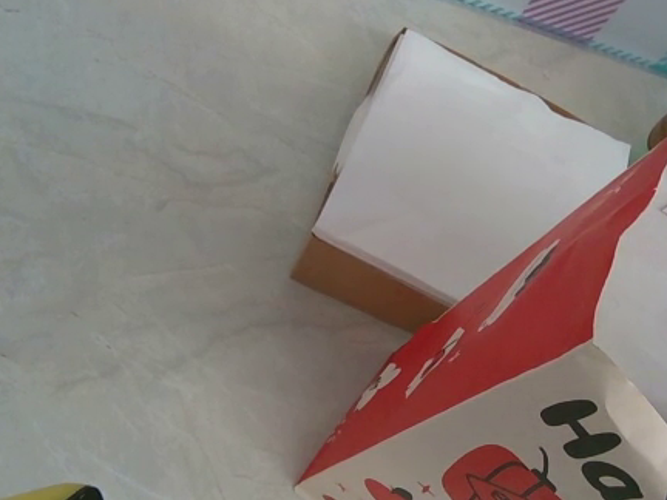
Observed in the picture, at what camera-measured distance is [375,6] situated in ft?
1.813

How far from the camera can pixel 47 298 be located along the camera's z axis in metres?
0.356

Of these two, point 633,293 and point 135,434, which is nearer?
point 633,293

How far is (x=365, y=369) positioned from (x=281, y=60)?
0.836 feet

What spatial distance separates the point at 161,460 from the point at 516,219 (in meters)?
0.265

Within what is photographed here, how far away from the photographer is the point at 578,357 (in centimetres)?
12.3

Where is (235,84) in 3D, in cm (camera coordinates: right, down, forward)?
(-7.2, -12.3, 46.6)

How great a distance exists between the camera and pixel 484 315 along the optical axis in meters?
0.222

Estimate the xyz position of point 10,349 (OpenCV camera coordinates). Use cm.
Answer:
(-17.5, 5.4, 33.7)

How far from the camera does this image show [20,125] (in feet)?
1.318

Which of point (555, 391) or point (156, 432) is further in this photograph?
point (156, 432)

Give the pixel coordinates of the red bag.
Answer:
(513,454)

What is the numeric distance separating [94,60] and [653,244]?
382 millimetres

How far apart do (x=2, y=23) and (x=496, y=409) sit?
43.1 centimetres

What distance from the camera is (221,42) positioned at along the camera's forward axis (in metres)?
0.482

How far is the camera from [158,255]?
0.386 meters

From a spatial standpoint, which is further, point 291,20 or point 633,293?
point 291,20

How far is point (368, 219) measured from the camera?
367 mm
